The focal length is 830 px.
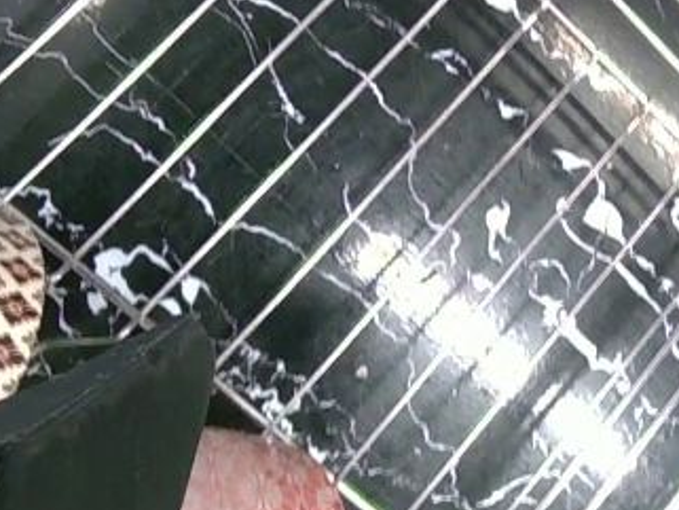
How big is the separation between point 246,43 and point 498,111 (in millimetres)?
105

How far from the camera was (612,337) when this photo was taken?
346 mm

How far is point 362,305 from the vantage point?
1.099 ft

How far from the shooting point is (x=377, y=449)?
0.34 m

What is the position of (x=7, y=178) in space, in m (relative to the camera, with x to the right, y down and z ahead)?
(-0.120, -0.028, 0.322)

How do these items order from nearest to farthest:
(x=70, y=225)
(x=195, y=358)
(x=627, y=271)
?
1. (x=195, y=358)
2. (x=70, y=225)
3. (x=627, y=271)

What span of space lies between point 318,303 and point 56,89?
0.13 metres

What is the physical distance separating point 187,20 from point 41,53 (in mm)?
54

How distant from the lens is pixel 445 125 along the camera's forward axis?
33.8cm

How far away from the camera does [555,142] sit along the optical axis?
343 millimetres

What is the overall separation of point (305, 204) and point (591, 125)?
0.13m

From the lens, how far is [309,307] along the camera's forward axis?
33.3 centimetres

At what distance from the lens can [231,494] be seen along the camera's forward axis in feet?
0.75

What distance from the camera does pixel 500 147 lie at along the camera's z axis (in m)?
0.34

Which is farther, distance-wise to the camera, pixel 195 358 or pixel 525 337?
pixel 525 337

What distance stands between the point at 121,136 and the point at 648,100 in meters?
0.22

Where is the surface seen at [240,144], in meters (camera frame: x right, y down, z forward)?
(-0.038, -0.043, 0.330)

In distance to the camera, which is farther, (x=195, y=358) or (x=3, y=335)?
(x=3, y=335)

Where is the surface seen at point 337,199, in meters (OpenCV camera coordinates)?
(0.000, -0.022, 0.334)

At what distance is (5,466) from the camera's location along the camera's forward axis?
87 millimetres

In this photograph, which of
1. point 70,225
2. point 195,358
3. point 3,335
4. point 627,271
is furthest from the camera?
point 627,271

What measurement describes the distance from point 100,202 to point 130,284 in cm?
3.3

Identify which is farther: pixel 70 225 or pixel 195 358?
pixel 70 225
